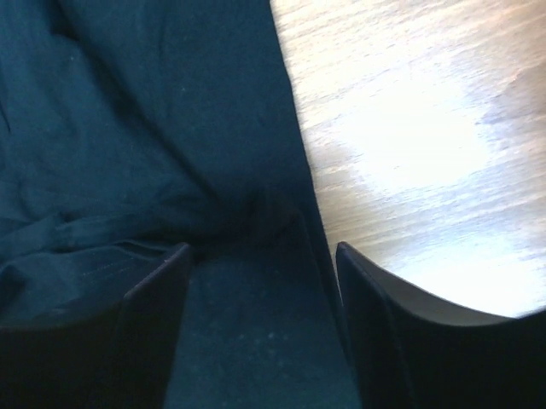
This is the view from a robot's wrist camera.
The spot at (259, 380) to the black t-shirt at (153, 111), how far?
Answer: 0.173 meters
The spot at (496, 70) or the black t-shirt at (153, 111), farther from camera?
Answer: the black t-shirt at (153, 111)
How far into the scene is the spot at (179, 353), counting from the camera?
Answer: 0.206 meters
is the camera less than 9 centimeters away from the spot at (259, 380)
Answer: no
